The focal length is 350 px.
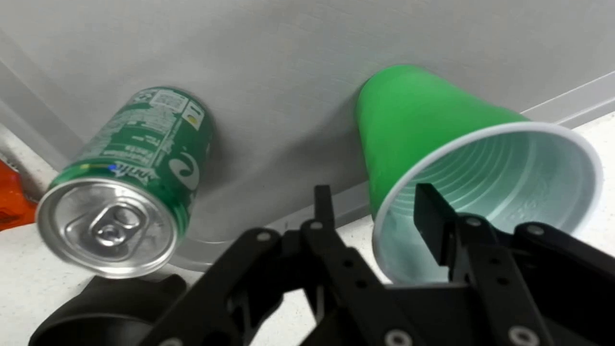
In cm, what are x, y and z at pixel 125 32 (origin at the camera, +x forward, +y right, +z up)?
(19.9, -10.5, 7.7)

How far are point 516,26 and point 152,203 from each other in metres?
0.230

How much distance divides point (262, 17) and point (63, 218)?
0.142 meters

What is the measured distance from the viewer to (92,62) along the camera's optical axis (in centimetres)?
20.6

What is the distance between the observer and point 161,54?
20.8cm

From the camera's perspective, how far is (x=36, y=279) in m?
0.305

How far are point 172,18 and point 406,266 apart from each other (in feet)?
0.599

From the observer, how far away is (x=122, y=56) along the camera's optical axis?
0.206 metres

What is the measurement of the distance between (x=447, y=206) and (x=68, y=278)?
12.83 inches

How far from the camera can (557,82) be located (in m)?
0.242

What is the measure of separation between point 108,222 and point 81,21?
0.407 ft

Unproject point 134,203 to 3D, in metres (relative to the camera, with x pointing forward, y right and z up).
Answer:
(0.140, -0.070, -0.014)

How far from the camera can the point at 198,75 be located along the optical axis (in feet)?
0.710

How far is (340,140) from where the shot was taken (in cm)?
25.1

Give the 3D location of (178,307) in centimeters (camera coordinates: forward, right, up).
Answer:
(8.6, -3.3, -3.4)

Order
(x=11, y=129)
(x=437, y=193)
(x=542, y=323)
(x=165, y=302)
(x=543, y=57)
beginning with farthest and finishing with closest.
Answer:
(x=165, y=302), (x=543, y=57), (x=11, y=129), (x=437, y=193), (x=542, y=323)

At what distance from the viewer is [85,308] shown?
0.246 meters

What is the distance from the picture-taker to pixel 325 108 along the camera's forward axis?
0.776ft

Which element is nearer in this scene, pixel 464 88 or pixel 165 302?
pixel 464 88

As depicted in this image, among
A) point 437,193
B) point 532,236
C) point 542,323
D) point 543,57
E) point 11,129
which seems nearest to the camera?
point 542,323

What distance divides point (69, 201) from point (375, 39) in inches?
7.07

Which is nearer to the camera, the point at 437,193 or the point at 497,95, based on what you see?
the point at 437,193

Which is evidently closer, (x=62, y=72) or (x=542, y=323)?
(x=542, y=323)
